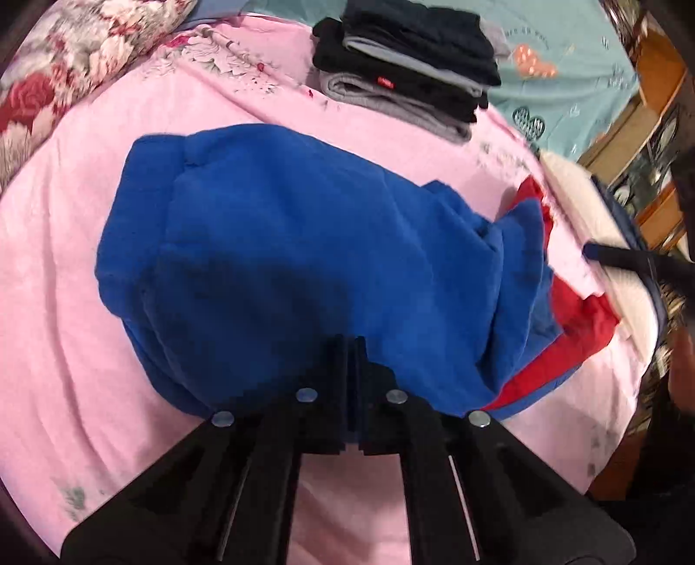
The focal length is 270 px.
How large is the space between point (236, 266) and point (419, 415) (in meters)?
0.080

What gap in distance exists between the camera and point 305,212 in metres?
0.111

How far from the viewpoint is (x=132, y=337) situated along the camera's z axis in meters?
0.082

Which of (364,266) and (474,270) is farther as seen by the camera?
(474,270)

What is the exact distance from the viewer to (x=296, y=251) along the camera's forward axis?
0.107 meters

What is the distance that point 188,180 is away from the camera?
0.303ft

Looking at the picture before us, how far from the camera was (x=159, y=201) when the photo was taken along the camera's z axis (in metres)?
0.086

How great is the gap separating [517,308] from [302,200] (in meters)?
0.152

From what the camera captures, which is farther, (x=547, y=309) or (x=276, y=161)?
(x=547, y=309)

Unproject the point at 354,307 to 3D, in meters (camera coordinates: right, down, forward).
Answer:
(0.003, 0.014, 0.120)

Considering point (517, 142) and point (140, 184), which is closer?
point (140, 184)

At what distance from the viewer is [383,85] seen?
0.258 metres

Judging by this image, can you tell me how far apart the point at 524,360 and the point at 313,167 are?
20.5 centimetres

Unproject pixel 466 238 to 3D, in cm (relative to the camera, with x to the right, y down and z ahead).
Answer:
(7.9, -2.5, 16.4)

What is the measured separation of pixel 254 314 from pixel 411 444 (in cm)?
7.0

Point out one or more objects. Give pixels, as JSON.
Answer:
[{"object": "teal sheet", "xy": [564, 65]}, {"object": "pink bedspread", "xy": [57, 304]}, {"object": "floral pillow", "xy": [65, 57]}]

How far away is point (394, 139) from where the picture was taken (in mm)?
281

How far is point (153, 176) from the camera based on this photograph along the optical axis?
0.088 meters
